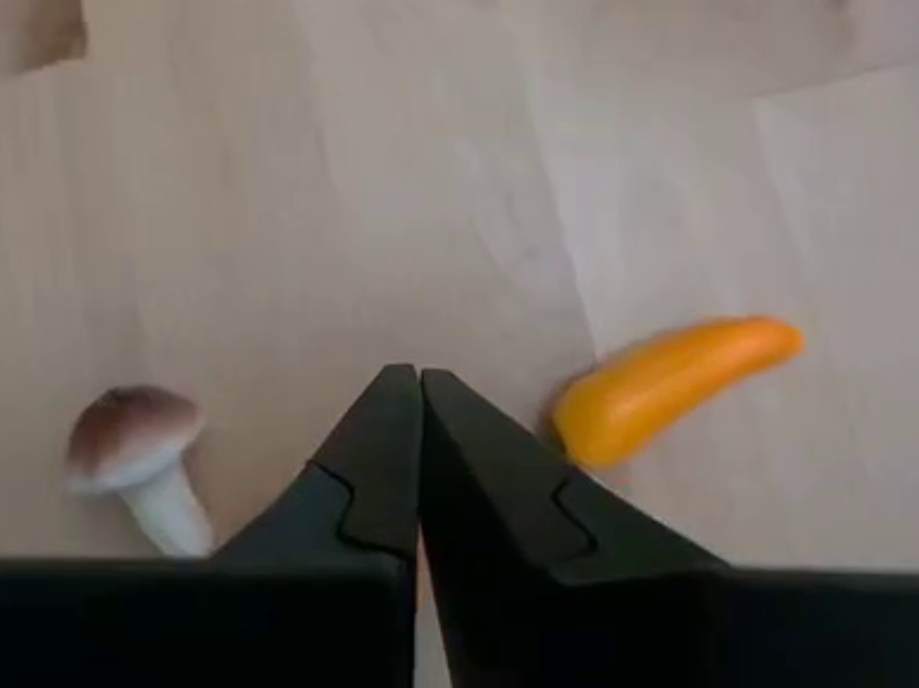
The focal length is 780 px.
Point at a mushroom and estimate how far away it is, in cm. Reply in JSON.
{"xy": [139, 427], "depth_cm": 14.3}
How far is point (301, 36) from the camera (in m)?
0.176
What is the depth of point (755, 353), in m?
0.152
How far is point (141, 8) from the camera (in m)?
0.179
